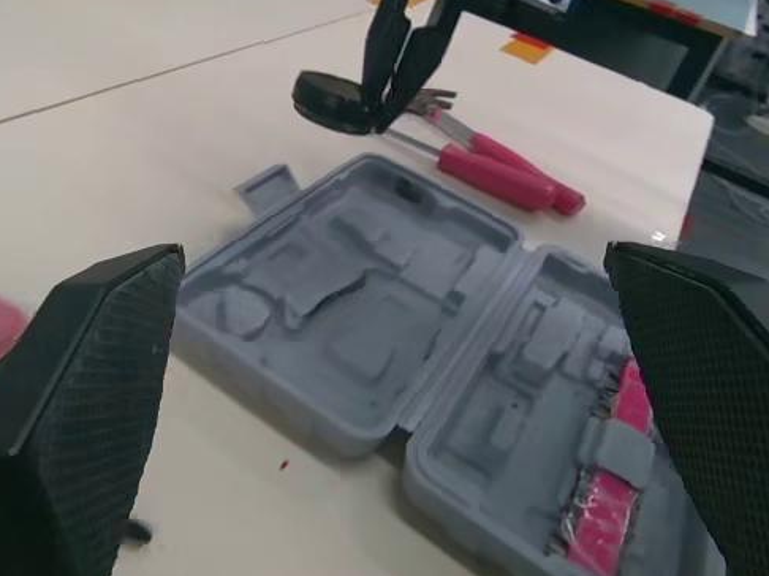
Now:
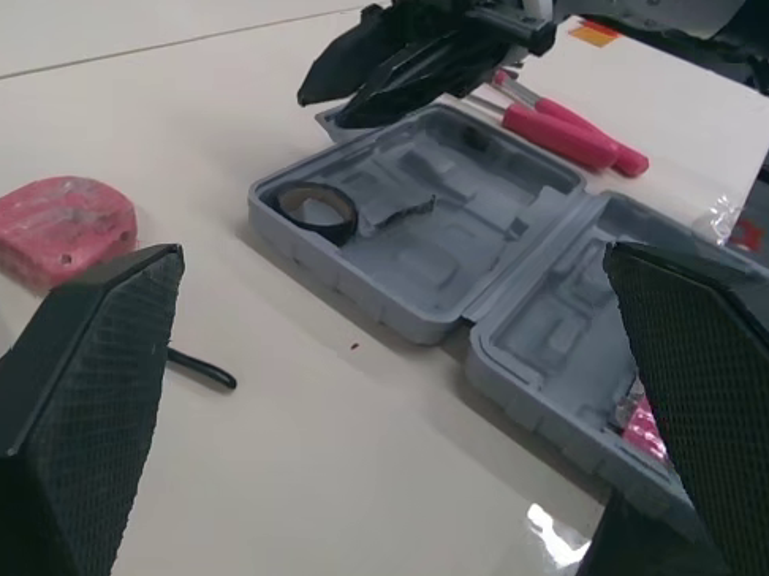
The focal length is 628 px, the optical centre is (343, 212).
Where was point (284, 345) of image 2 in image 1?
[205, 478]
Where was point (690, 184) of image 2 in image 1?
[627, 218]
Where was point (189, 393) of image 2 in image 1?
hidden
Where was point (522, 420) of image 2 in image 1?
[465, 542]
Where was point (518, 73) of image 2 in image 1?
[451, 104]
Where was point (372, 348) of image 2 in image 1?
[303, 465]
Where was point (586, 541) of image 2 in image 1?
out of view
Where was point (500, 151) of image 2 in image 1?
[435, 204]
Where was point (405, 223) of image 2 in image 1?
[336, 305]
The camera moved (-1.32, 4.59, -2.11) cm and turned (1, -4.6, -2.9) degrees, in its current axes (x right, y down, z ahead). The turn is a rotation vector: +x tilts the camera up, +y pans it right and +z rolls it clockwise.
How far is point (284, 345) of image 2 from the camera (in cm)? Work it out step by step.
In image 1: (205, 478)
Lens distortion: small
With the camera's turn undone = (205, 478) rotated by (-1, 4.6, 2.9) degrees = (243, 481)
Shift in y = 481 - 345 = 136 px
Pixels from centre = 481 - 212 = 269 px
Depth = (focal length * move down - pixels from centre * move ahead) / shift = (628 * 4.59 - 269 * (-2.11)) / 136 = (2882.52 - (-567.59)) / 136 = 3450.11 / 136 = 25.4 cm
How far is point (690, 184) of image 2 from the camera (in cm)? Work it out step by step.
In image 1: (627, 218)
Lens distortion: small
With the camera's turn undone = (627, 218) rotated by (-1, 4.6, 2.9) degrees = (689, 246)
Shift in y = 246 - 184 = 62 px
Pixels from centre = 246 - 212 = 34 px
Depth = (focal length * move down - pixels from centre * move ahead) / shift = (628 * 4.59 - 34 * (-2.11)) / 62 = (2882.52 - (-71.74)) / 62 = 2954.26 / 62 = 47.6 cm
